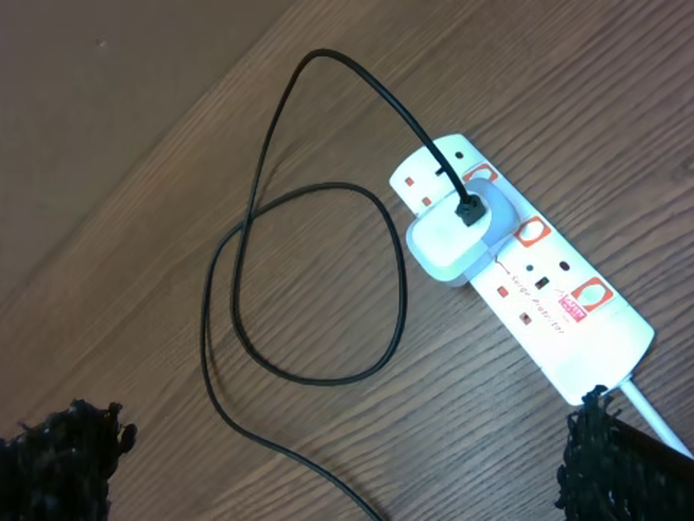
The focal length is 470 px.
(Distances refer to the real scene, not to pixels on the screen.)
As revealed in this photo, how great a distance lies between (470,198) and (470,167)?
74 mm

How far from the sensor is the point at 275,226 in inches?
17.39

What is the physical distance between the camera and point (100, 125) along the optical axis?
0.500m

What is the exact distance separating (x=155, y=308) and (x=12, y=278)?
26.2 centimetres

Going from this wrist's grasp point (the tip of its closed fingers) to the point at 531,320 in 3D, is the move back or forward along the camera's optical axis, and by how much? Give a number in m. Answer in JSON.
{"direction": "forward", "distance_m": 0.204}

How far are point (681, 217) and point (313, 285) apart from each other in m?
0.272

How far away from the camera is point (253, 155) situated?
47.5 centimetres

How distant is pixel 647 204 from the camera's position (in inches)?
12.05

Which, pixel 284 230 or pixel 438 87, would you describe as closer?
pixel 438 87

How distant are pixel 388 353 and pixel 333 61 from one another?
285mm

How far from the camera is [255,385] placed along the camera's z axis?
41.4 centimetres

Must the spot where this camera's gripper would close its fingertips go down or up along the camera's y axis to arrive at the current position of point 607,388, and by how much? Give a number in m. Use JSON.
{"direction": "down", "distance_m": 0.041}

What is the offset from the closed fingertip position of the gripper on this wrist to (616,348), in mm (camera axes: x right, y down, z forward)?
(159, 17, 180)

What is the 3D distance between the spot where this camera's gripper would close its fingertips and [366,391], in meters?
0.280

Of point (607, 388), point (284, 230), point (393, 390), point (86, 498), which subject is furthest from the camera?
point (284, 230)

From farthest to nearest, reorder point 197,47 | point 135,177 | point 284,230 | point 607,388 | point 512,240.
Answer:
point 135,177 → point 197,47 → point 284,230 → point 512,240 → point 607,388

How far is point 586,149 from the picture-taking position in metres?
0.331

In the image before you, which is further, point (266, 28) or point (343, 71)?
point (266, 28)

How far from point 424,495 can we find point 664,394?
0.552ft

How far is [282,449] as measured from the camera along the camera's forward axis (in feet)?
1.232

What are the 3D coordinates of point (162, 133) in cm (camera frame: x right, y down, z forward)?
(-21.5, -14.8, 54.4)

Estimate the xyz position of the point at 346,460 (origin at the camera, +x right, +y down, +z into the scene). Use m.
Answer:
(-0.001, 0.154, 0.361)

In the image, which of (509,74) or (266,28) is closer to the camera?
(509,74)

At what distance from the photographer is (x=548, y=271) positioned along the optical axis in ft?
0.985

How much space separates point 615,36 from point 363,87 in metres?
0.203

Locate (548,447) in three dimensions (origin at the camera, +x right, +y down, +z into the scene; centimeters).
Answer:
(13.0, 12.1, 30.2)

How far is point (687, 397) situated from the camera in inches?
10.82
